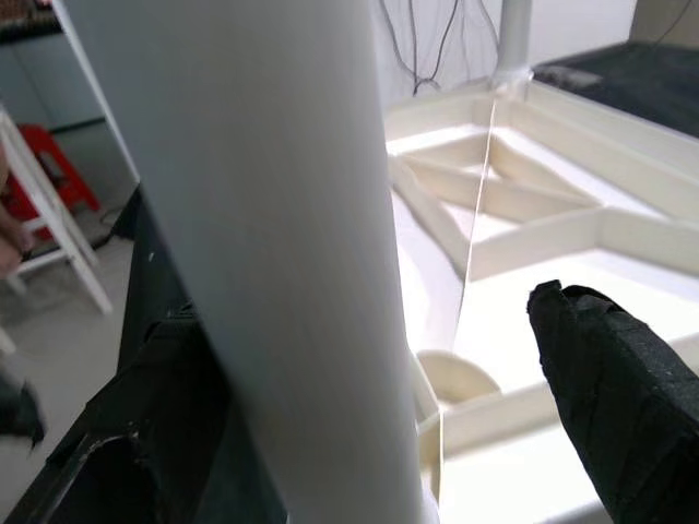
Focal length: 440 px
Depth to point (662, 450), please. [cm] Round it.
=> It's about 6 cm away.
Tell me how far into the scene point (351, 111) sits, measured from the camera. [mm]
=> That's 59 mm.
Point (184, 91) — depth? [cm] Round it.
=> It's about 6 cm away.
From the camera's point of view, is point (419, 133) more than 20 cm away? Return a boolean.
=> True
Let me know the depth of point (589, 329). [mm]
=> Roughly 75 mm.
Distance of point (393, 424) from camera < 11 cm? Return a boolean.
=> True
